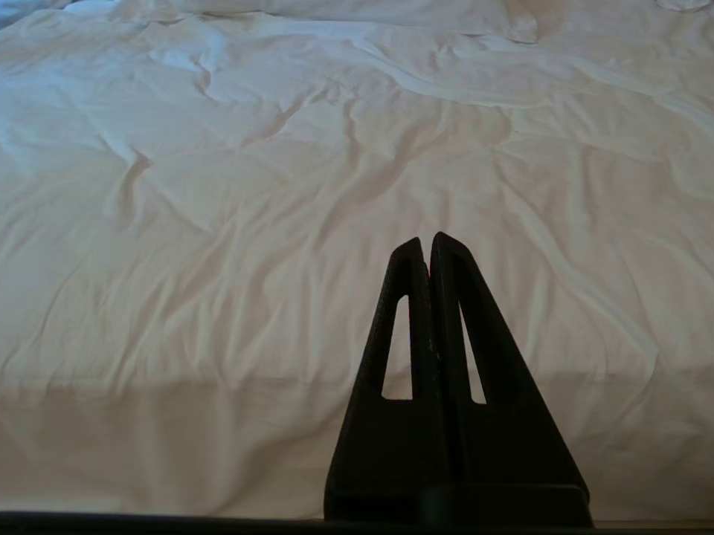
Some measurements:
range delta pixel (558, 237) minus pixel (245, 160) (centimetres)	-14
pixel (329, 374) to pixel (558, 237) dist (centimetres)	24
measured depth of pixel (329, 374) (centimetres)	38
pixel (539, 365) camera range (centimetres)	36
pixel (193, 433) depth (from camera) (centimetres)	41
